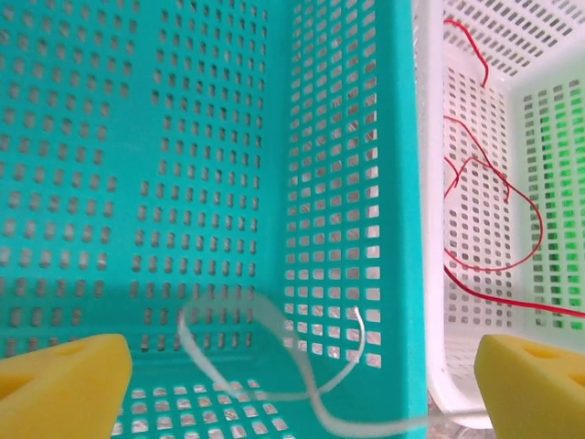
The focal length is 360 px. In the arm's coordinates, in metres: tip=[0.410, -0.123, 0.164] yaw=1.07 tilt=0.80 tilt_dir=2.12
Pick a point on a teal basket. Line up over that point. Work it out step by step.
Teal basket: pixel (199, 148)
Spot straight below the gripper: (195, 324)
Offset right in the image: about -0.005 m
Offset up in the image: about 0.113 m
Image right, in the arm's axes = (cos(yaw), sin(yaw)) = (cos(1.07), sin(1.07)) = (0.480, 0.877)
Image up, in the arm's axes = (-sin(yaw), cos(yaw)) = (-0.877, 0.480)
Move = offset right * image right + offset up * image up = -0.005 * (0.480, 0.877) + 0.113 * (-0.877, 0.480) = (-0.102, 0.050) m
Target = tip + move = (0.410, -0.123) + (-0.102, 0.050) = (0.308, -0.073) m
Distance to move = sqrt((-0.102)^2 + 0.050^2) = 0.114 m
Lined up to begin with (within 0.02 m)? 0.114 >= 0.02, so no
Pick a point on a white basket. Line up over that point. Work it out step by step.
White basket: pixel (531, 40)
Spot straight below the gripper: (195, 324)
Offset right in the image: about 0.300 m
Offset up in the image: about 0.264 m
Image right, in the arm's axes = (cos(yaw), sin(yaw)) = (cos(1.07), sin(1.07)) = (0.480, 0.877)
Image up, in the arm's axes = (-sin(yaw), cos(yaw)) = (-0.877, 0.480)
Move = offset right * image right + offset up * image up = 0.300 * (0.480, 0.877) + 0.264 * (-0.877, 0.480) = (-0.088, 0.390) m
Target = tip + move = (0.410, -0.123) + (-0.088, 0.390) = (0.322, 0.267) m
Distance to move = sqrt((-0.088)^2 + 0.390^2) = 0.400 m
Lined up to begin with (within 0.02 m)? 0.400 >= 0.02, so no
